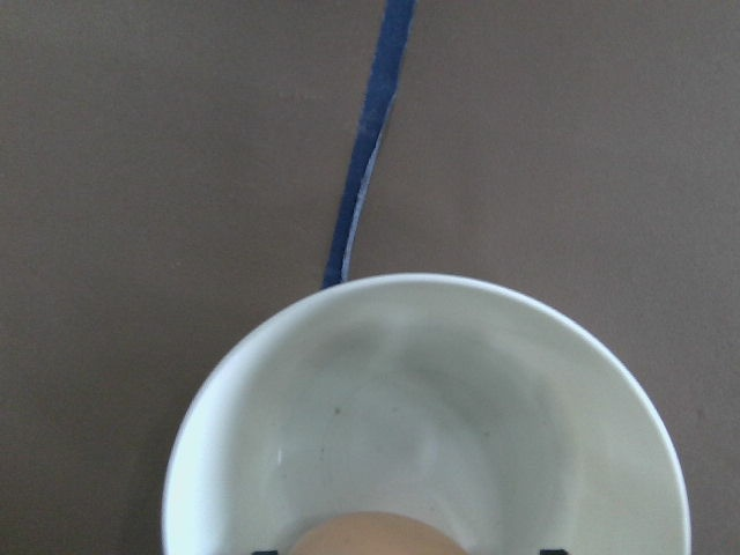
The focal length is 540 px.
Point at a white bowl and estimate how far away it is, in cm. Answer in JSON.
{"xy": [445, 401], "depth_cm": 17.0}
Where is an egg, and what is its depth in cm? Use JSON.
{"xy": [355, 532], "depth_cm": 16.5}
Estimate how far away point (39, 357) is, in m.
0.18
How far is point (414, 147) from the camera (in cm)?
17.9
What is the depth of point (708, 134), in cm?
17.3
